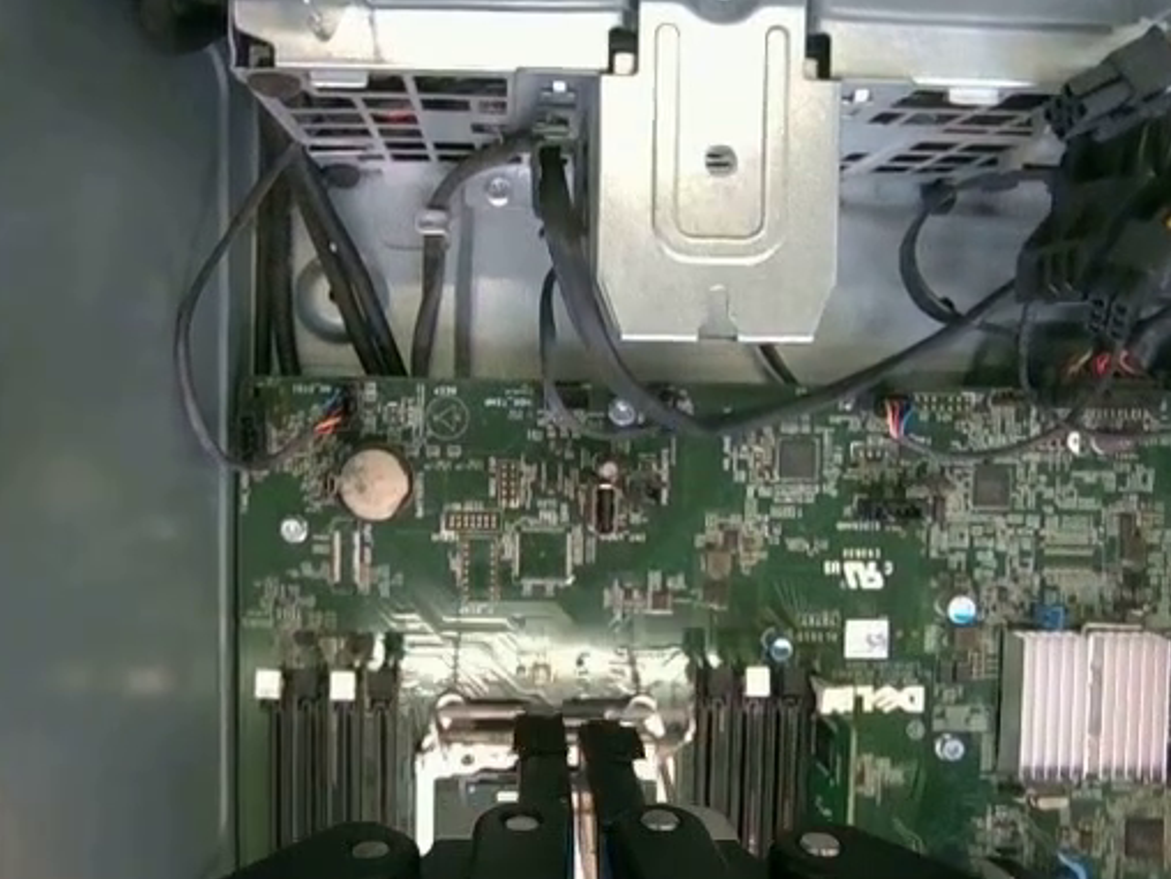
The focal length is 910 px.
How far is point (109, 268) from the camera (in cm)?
18.2
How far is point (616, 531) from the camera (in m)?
0.269
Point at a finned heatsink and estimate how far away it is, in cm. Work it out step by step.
Pixel: (1086, 697)
Endpoints: (1003, 707), (1169, 707)
Size in pixels = 1169 - 1003 = 166 px
True size ≈ 4.8 cm
Distance = focal length * true size / size in pixels = 910 * 4.8 / 166 = 26.3 cm
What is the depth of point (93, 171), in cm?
17.2
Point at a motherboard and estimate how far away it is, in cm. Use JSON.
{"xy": [983, 663], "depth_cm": 27.3}
